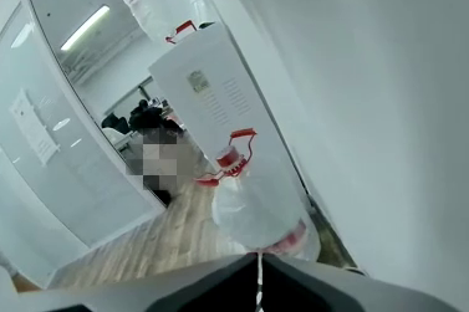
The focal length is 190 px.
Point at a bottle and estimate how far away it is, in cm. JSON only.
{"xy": [258, 208], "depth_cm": 48.0}
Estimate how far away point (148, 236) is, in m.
1.35
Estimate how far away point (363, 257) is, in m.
0.38
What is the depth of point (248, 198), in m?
0.47
